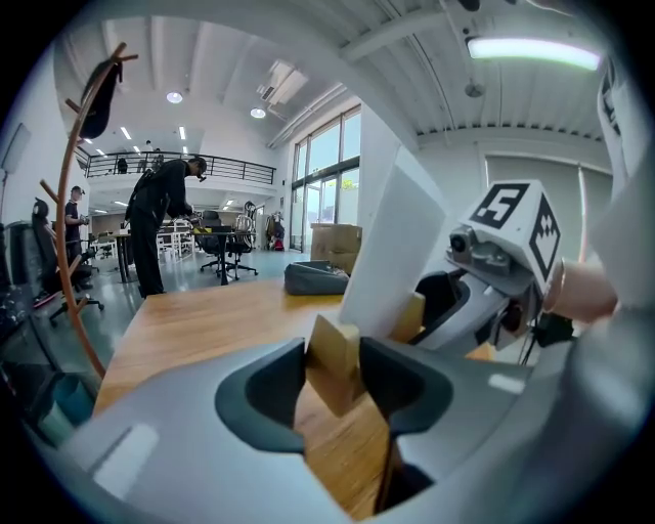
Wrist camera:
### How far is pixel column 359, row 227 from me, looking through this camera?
Somewhere near 2657mm.

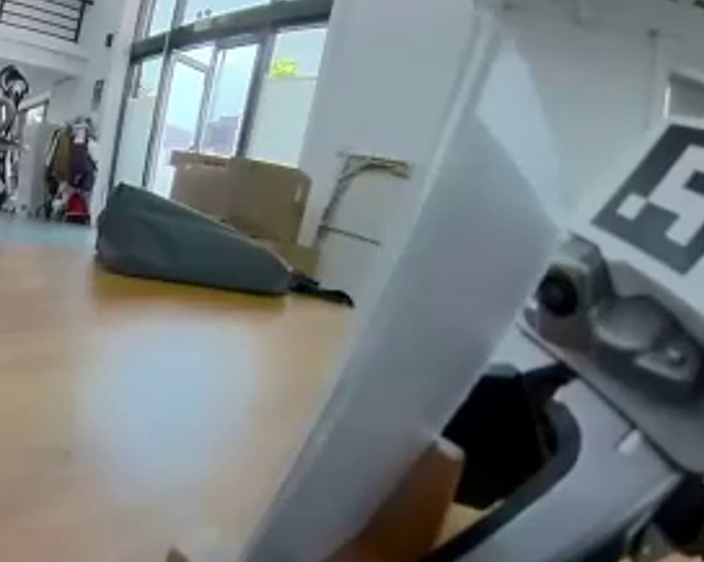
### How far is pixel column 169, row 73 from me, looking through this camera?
Somewhere near 4424mm.

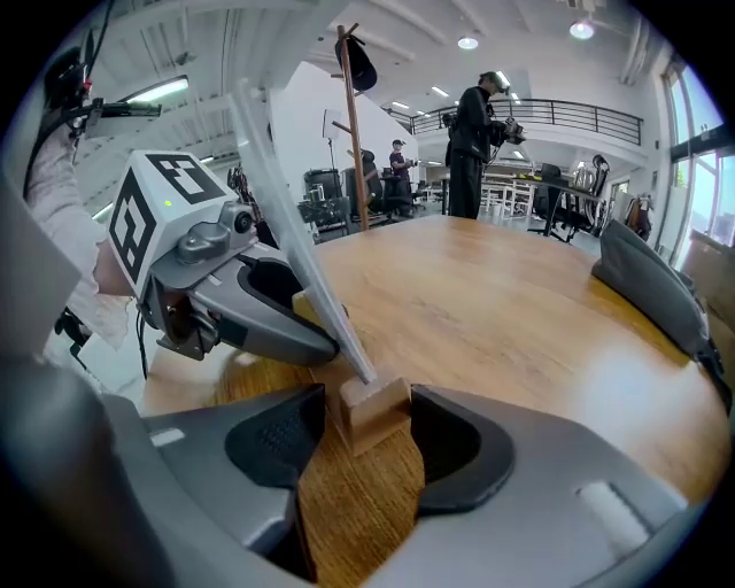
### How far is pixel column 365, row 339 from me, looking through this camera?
Somewhere near 169mm.

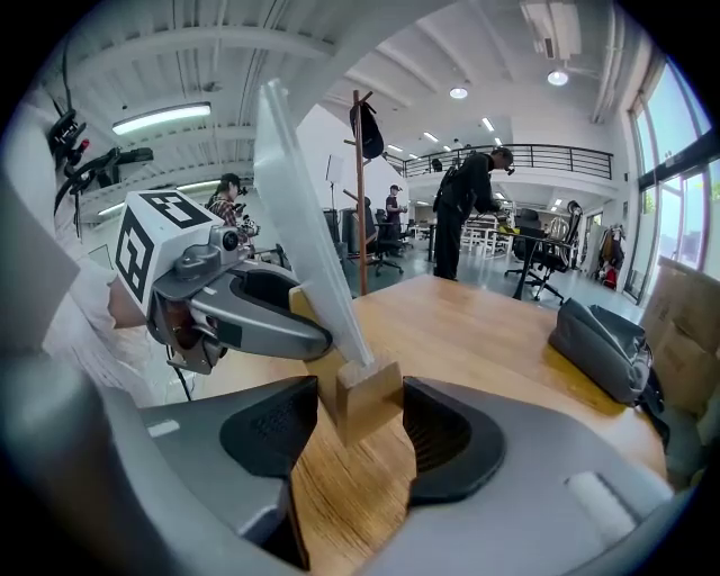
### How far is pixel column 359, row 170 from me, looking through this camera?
Somewhere near 727mm.

